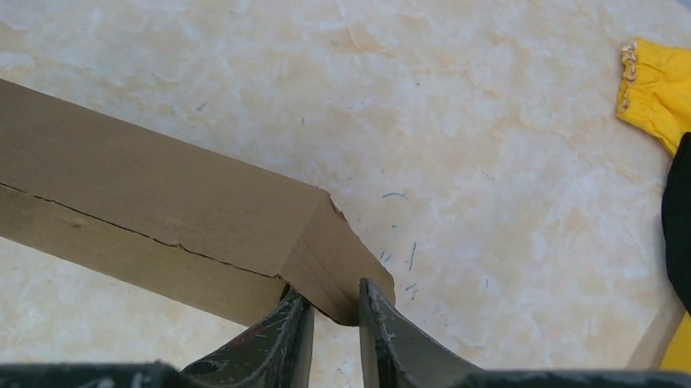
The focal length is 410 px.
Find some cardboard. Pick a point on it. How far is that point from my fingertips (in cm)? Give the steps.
Where the fingertips would meet: pixel (336, 287), depth ≈ 14.9 cm
Cardboard: pixel (150, 209), depth ≈ 13.7 cm
Forward = object depth - fingertip depth = 13.7 - 14.9 = -1.2 cm
Right of the fingertips ≈ -6.2 cm
Down from the fingertips ≈ -2.8 cm
Total distance = √(forward² + right² + down²) = √((-1.2)² + (-6.2)² + (-2.8)²) = 6.9 cm
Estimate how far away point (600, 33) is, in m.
0.392
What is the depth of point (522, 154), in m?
0.366
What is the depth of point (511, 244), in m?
0.351
